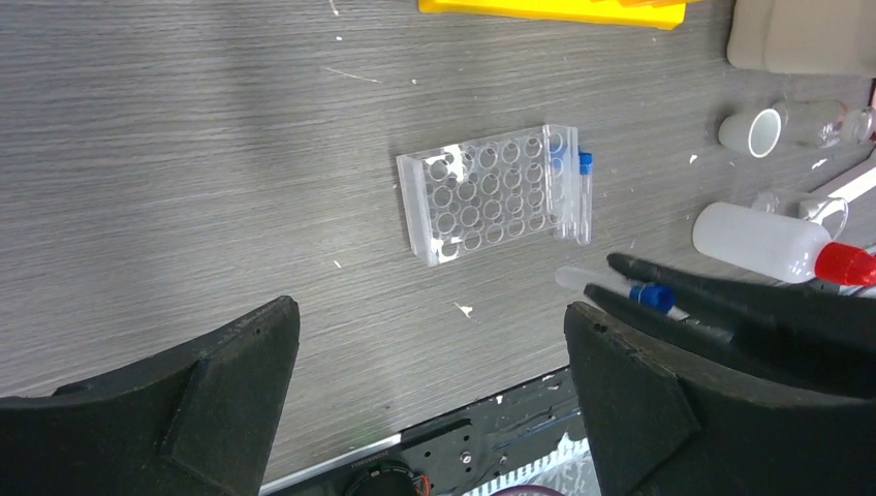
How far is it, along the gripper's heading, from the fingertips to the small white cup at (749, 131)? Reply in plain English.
Something like 26.9 cm.

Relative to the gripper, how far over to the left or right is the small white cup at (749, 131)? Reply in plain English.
29.5 cm to the right to line up with the small white cup at (749, 131).

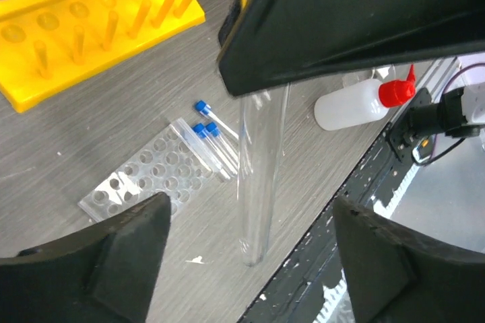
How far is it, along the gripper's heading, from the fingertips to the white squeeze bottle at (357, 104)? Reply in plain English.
Something like 23.7 cm.

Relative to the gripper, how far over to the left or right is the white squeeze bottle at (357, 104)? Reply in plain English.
14.4 cm to the right to line up with the white squeeze bottle at (357, 104).

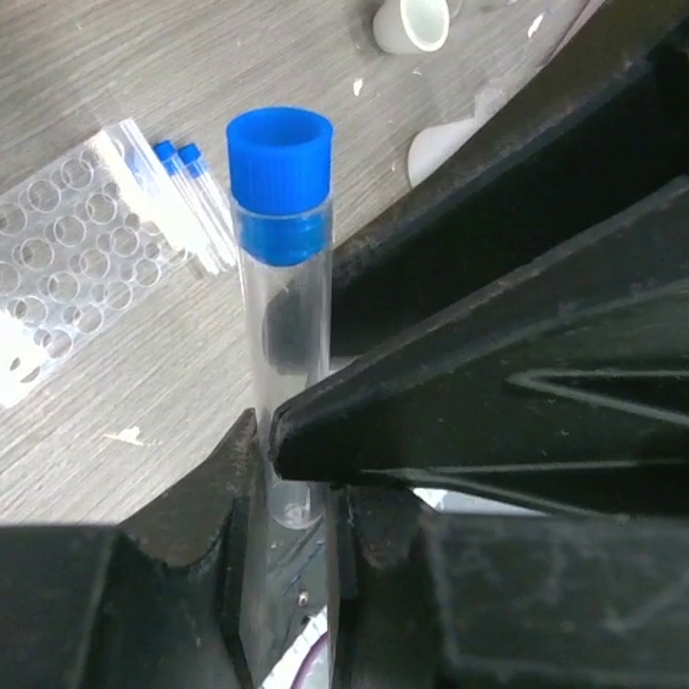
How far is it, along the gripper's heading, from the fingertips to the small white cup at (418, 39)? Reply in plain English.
Something like 34.6 cm.

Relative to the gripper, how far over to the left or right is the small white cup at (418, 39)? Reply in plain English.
8.1 cm to the right to line up with the small white cup at (418, 39).

